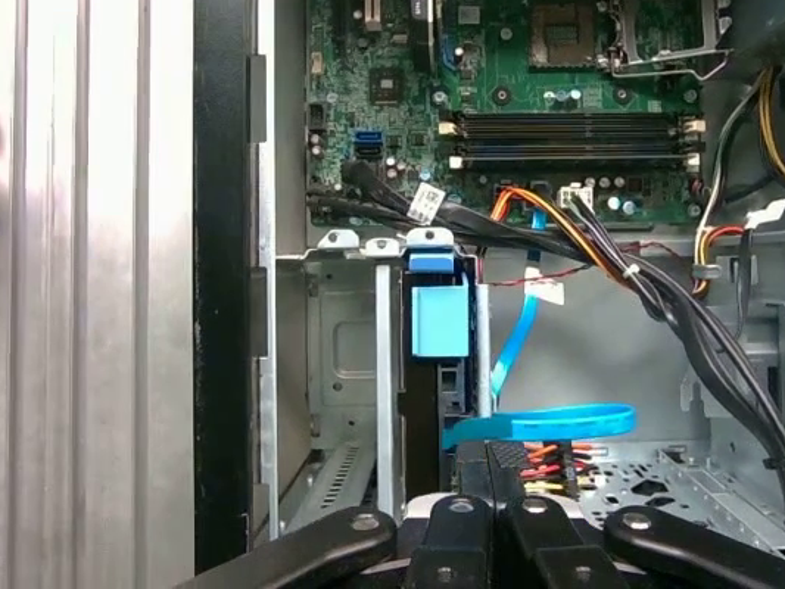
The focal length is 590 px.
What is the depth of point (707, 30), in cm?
34.1
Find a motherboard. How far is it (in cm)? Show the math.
Position in the image: (573, 43)
Edges: (309, 50), (714, 55)
Apparent size = √((714 - 309)² + (55 - 50)²) = 405 px
Actual size ≈ 24.4 cm
Distance = focal length · actual size / apparent size = 590 · 24.4 / 405 = 35.5 cm
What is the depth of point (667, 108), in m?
0.364
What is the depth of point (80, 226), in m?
0.375
